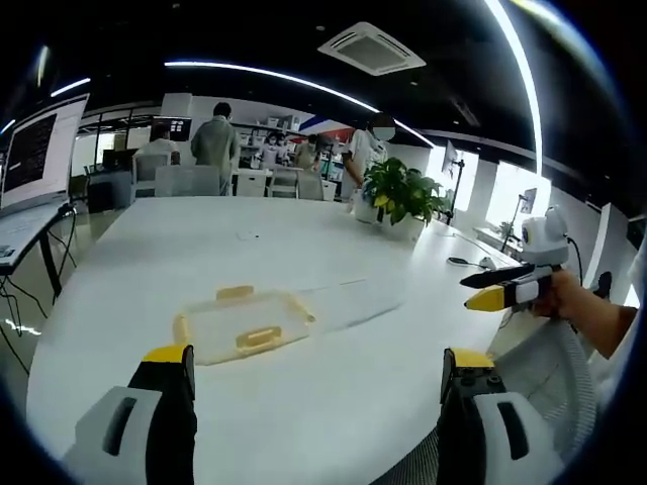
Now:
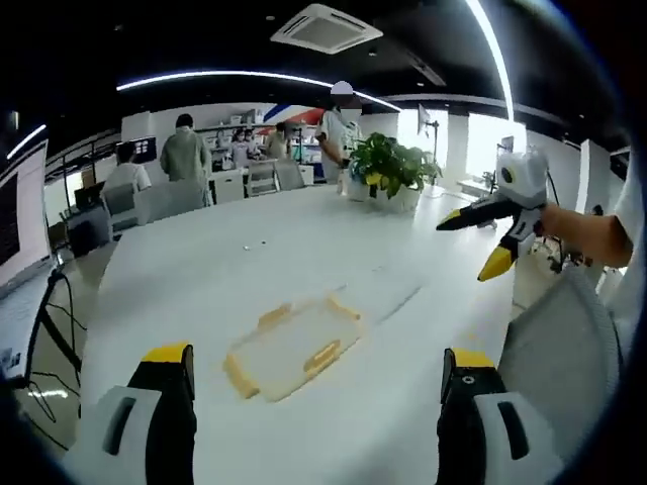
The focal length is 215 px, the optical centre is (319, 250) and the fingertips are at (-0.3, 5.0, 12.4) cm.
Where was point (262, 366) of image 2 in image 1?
[205, 332]
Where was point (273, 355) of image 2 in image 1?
[219, 326]
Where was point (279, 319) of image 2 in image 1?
[238, 300]
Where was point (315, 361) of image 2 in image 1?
[249, 340]
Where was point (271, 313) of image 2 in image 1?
[230, 290]
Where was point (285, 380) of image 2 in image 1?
[219, 349]
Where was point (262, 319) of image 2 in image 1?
[220, 293]
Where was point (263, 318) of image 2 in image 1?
[221, 292]
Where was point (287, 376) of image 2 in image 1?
[222, 347]
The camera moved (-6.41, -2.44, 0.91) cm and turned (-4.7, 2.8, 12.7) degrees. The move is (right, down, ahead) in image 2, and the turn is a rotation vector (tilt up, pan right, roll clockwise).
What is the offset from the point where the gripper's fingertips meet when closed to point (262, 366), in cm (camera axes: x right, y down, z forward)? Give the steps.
In image 1: (205, 332)
Lens distortion: too large to triangulate
Depth ≈ 23.7 cm
Right of the camera ≈ -7.2 cm
Down from the camera ≈ 14.8 cm
Offset = (right, down, depth) - fingertips = (-7.2, 14.8, 23.7) - (-0.3, 5.0, 12.4) = (-6.9, 9.8, 11.3) cm
Between the fingers? no
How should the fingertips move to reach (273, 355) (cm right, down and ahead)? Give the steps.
In image 1: (219, 326)
Lens distortion: too large to triangulate
Depth ≈ 25.5 cm
Right of the camera ≈ -6.1 cm
Down from the camera ≈ 13.9 cm
Offset = (right, down, depth) - fingertips = (-6.1, 13.9, 25.5) - (-0.3, 5.0, 12.4) = (-5.8, 8.9, 13.1) cm
Between the fingers? no
